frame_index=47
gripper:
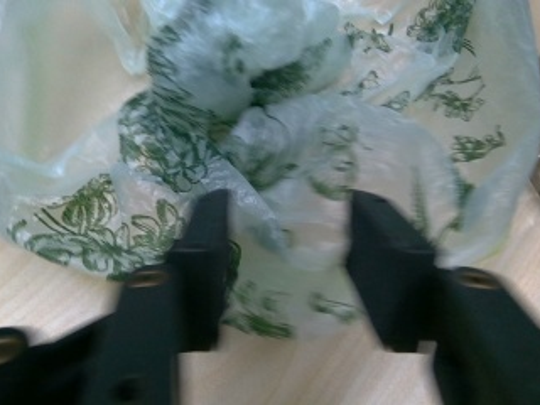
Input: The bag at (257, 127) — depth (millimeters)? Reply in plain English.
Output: It's 142 millimetres away.
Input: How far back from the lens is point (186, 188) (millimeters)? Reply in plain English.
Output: It's 128 millimetres away.
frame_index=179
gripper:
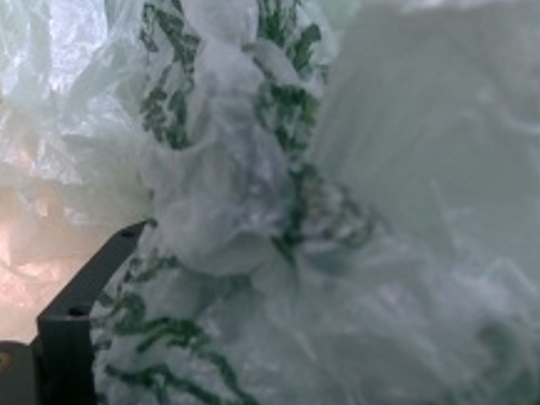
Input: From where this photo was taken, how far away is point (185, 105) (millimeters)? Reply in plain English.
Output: I'd estimate 68 millimetres.
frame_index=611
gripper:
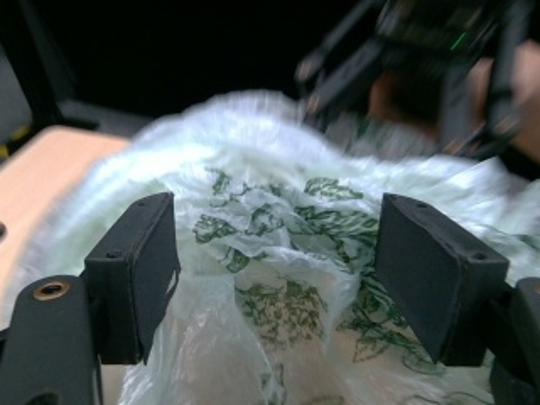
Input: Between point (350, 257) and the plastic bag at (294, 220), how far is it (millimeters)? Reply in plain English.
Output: Around 21 millimetres.
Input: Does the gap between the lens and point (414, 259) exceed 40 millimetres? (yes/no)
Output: yes
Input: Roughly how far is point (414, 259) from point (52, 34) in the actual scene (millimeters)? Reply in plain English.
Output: It comes to 1745 millimetres.
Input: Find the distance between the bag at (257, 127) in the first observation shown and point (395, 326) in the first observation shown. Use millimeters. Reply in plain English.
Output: Straight line: 90 millimetres.
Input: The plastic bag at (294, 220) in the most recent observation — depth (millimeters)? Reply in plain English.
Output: 121 millimetres or so.
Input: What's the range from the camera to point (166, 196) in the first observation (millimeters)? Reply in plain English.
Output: Point (166, 196) in the first observation sits about 128 millimetres away.
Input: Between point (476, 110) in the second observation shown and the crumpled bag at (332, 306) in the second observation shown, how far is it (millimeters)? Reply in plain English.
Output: Close to 28 millimetres.
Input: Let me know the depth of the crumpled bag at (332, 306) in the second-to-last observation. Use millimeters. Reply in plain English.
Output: Maybe 58 millimetres.
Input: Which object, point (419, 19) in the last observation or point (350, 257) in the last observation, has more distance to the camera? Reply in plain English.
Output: Probably point (419, 19) in the last observation.
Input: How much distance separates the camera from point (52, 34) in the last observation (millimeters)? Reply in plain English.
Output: Approximately 1410 millimetres.
